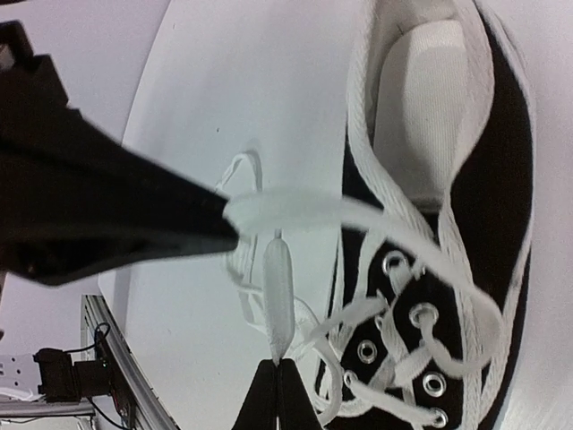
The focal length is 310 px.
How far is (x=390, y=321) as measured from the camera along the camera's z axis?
0.086 meters

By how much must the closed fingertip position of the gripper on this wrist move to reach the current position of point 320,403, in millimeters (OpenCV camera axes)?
(19, 36, 33)

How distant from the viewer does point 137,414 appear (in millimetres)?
353

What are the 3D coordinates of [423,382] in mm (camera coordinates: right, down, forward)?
(49, 57, 87)

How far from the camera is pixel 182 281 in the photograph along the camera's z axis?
0.981ft

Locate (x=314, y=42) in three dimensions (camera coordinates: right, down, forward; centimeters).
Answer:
(2.6, -13.1, 20.7)

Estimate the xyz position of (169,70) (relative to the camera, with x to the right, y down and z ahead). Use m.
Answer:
(-0.163, -0.215, 0.401)

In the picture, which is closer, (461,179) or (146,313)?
(461,179)

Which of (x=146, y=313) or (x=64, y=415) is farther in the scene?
(x=64, y=415)

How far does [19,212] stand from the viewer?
50 mm

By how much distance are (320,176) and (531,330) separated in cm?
14.8

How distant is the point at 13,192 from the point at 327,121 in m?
0.177

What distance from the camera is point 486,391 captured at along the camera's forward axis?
72 mm

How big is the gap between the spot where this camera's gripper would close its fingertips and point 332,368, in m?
0.036

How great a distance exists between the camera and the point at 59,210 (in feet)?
0.182

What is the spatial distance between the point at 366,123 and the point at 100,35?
57.6 cm

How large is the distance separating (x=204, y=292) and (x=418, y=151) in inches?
8.67

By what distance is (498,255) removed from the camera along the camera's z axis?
68 mm

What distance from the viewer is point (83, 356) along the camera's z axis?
16.89 inches

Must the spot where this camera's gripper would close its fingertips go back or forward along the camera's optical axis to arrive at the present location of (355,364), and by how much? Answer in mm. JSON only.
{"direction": "forward", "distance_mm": 20}

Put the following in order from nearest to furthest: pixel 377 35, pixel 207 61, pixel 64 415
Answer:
pixel 377 35, pixel 207 61, pixel 64 415

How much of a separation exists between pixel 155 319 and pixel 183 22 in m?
0.433

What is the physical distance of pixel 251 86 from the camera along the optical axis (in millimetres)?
254

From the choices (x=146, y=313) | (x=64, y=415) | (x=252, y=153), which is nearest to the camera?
(x=252, y=153)

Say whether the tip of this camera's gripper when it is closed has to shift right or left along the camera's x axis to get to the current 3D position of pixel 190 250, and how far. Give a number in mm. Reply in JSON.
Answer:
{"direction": "left", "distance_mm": 25}

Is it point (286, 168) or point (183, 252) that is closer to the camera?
point (183, 252)

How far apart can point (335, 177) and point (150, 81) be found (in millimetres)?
425
